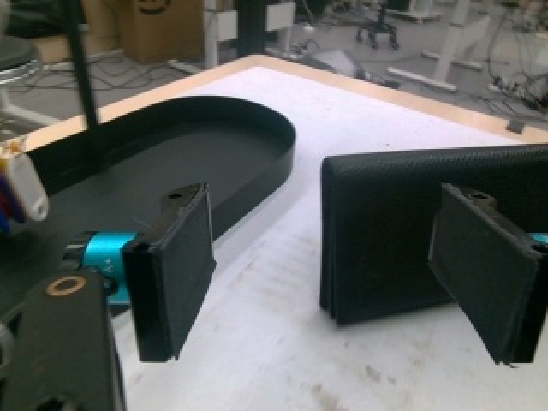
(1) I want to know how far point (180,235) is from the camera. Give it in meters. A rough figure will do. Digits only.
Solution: 0.08
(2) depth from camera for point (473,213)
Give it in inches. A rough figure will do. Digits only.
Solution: 3
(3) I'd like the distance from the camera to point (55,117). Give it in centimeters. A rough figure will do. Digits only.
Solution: 174
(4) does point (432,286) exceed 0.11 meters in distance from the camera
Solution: Yep
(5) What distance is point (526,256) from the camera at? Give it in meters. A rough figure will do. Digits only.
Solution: 0.07
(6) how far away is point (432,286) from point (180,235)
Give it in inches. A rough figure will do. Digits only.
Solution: 7
